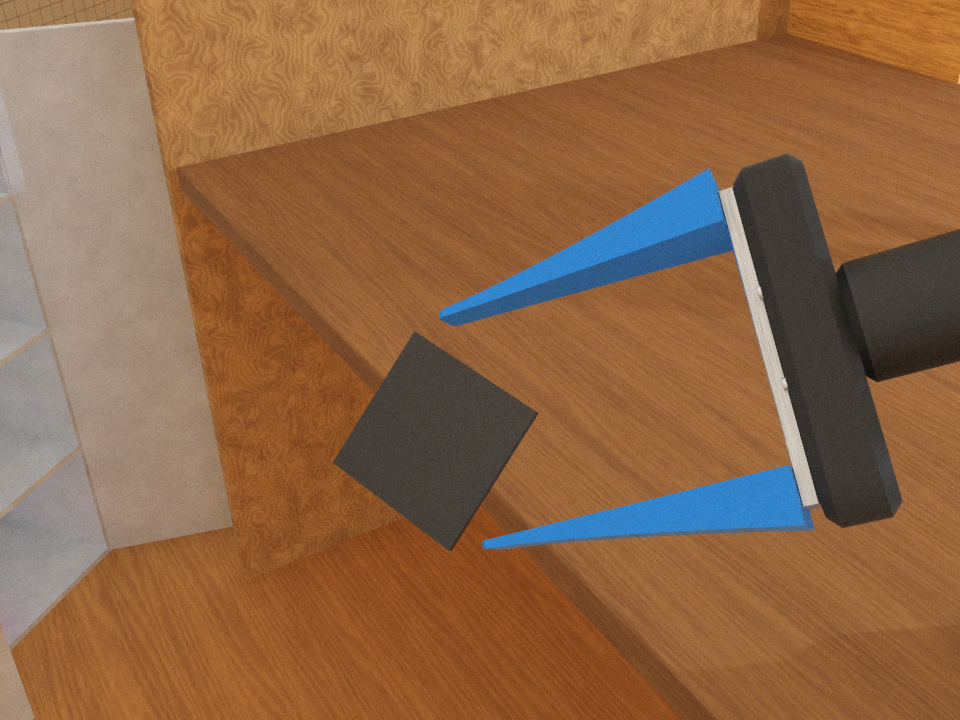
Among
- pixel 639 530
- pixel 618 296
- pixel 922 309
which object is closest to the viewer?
pixel 922 309

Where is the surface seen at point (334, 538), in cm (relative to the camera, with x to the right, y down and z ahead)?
(-22.5, 27.6, 167.3)

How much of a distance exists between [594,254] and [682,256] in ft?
0.117

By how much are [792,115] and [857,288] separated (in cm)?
108.4

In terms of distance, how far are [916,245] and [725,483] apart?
0.337ft

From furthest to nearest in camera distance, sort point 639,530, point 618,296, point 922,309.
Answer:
point 618,296 → point 639,530 → point 922,309

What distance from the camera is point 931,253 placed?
1.174ft

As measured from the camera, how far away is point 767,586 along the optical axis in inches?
25.95

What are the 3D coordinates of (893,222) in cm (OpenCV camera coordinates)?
(41.8, -13.9, 109.4)

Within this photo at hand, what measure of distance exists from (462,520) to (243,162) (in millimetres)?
960

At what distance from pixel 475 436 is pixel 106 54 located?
1.077 m

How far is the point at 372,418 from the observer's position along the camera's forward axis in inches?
17.41

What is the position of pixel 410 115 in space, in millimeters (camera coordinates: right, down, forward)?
(-91, -319, 1414)

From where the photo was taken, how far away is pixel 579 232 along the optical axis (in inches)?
43.15

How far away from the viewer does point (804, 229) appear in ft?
1.234

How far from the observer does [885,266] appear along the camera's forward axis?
36.3 centimetres

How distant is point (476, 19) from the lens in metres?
1.401

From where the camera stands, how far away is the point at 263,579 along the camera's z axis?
1.619 metres

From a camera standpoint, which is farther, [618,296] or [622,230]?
[618,296]

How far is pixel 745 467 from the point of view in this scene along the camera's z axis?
760mm

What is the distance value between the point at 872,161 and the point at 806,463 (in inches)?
38.02

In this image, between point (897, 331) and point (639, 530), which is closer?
point (897, 331)

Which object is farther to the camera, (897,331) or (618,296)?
(618,296)
